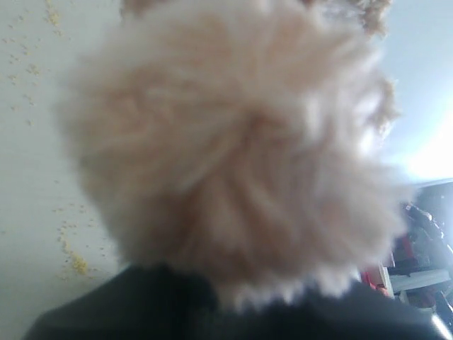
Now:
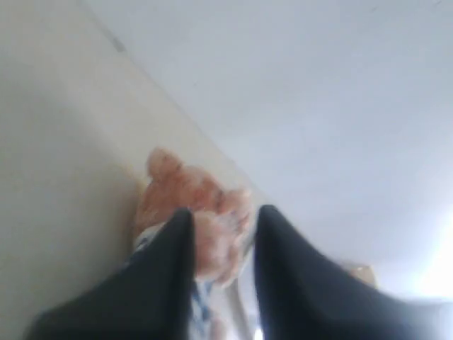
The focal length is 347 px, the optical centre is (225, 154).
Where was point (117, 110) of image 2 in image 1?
out of view
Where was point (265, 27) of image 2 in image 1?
out of view
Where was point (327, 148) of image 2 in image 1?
out of view
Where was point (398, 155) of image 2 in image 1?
out of view
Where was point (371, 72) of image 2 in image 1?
out of view
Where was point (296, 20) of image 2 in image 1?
out of view
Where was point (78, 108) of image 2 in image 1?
out of view
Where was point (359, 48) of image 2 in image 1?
out of view
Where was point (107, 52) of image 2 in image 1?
out of view
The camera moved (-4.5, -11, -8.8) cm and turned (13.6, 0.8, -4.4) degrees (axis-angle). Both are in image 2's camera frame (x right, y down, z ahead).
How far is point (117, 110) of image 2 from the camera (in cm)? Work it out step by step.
Match in image 1: out of view, so can't triangulate
Depth by eye ≈ 39.1 cm
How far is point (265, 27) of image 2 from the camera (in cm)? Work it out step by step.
Match in image 1: out of view, so can't triangulate
Depth by eye ≈ 40.3 cm
